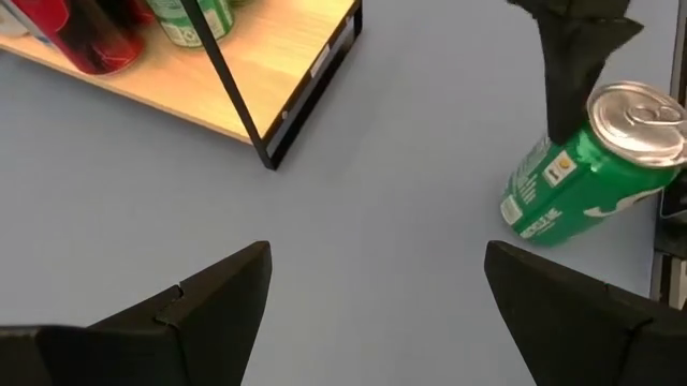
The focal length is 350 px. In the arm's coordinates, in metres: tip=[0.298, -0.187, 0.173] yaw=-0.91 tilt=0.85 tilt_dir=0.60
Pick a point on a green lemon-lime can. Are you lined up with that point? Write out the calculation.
Green lemon-lime can: at (585, 172)
Going straight down, the gripper lands at: (346, 330)
Offset right in the picture ≈ 0.122 m
Offset up in the picture ≈ 0.064 m
Picture right, in the arm's axes = (cos(yaw), sin(yaw)) = (cos(-0.91), sin(-0.91)) = (0.614, -0.790)
Picture up, in the arm's axes = (-sin(yaw), cos(yaw)) = (0.790, 0.614)
Move = offset right × picture right + offset up × picture up = 0.122 × (0.614, -0.790) + 0.064 × (0.790, 0.614) = (0.125, -0.057) m
New position = tip + move = (0.298, -0.187) + (0.125, -0.057) = (0.423, -0.244) m
Length of the move = √(0.125² + (-0.057)²) = 0.137 m
Lined up (within 0.02 m)? 0.137 ≥ 0.02, so no
